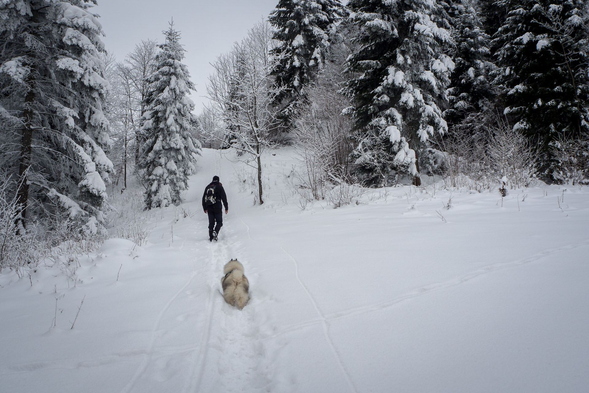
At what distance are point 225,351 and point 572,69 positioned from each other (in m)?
17.7

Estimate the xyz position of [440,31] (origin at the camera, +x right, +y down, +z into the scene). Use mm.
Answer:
(6572, -7399, 11219)

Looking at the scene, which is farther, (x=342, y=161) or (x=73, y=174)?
(x=342, y=161)

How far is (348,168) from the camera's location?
13992mm

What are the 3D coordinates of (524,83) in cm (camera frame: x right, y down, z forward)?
(1132, -553, 1227)

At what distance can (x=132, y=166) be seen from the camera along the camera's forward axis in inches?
995

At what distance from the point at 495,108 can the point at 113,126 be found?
29.0 metres

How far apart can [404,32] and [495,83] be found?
759 centimetres

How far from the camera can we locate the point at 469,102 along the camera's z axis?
1827 cm

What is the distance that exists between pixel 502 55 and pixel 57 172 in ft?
70.6

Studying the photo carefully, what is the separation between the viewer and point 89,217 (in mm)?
9805

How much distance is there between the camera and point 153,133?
16453 millimetres

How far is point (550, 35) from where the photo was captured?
11.7 metres

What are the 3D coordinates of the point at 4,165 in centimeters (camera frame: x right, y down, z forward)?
(-1013, -107, 873)

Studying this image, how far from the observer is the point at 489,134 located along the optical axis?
10852 millimetres

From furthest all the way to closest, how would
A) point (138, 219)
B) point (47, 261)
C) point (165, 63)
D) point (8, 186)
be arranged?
point (165, 63) → point (138, 219) → point (8, 186) → point (47, 261)

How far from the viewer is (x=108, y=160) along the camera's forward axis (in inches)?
411

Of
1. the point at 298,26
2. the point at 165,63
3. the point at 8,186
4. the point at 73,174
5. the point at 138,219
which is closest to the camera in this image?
the point at 8,186

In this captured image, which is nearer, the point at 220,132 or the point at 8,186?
the point at 8,186

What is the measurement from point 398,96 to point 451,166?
4.57 metres

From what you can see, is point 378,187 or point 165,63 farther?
point 165,63

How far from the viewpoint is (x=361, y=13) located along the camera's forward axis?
11.6m

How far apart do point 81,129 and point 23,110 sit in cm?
174
